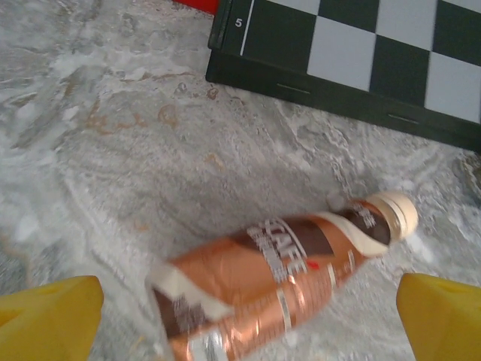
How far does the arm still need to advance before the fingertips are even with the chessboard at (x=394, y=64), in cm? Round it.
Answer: 13
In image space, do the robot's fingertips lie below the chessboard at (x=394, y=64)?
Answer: yes
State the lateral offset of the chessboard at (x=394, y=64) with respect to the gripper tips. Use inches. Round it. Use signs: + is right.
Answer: 4
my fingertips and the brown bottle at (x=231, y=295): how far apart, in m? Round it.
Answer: 0.04
